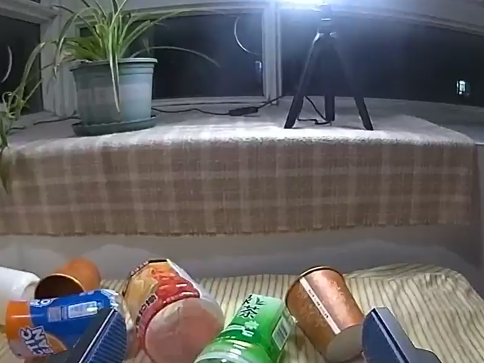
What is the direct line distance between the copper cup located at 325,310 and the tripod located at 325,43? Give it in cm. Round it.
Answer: 38 cm
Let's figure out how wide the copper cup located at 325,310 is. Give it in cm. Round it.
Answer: 6 cm
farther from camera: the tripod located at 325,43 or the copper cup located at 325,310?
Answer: The tripod
